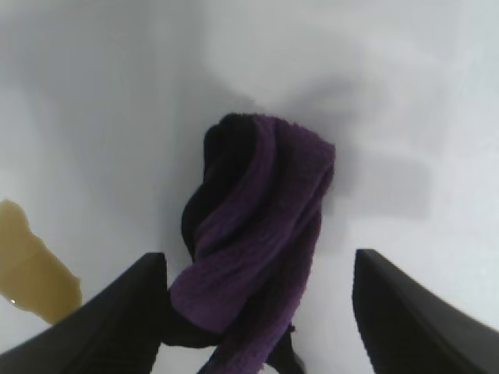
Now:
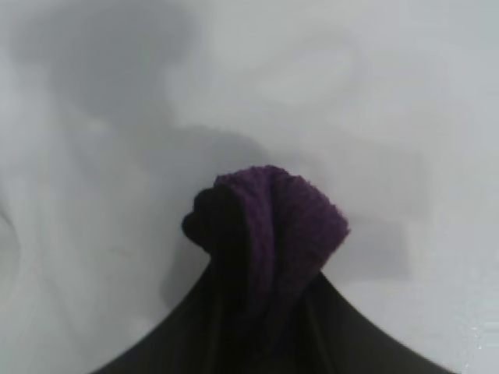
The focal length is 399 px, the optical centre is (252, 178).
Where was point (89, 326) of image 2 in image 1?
out of view
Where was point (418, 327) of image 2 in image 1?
[71, 138]
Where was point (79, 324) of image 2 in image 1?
out of view
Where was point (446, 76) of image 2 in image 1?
out of view
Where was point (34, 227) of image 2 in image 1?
out of view
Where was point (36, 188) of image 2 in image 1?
out of view
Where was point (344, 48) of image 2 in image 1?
out of view
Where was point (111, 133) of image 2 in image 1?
out of view
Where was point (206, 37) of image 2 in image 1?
out of view
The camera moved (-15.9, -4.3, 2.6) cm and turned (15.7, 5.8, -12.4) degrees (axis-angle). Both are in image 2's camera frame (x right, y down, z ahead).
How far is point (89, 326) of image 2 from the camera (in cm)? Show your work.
Same point in image 1: out of view, so can't triangulate
Depth: about 16.9 cm
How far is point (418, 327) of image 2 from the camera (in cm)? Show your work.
Same point in image 1: (71, 138)
Lens distortion: small
Without the rotation = (71, 138) rotated by (-15.7, -5.8, 12.4) degrees = (22, 203)
Disparity in x = 22 - 418 = -396 px
Pixels from centre = 22 - 252 = -230 px
Depth = (focal length * move right - pixels from centre * move ahead) / disparity = (399 * (-15.9) - (-230) * 2.6) / (-396) = (-6344.1 - (-598)) / (-396) = -5746.1 / (-396) = 14.5 cm
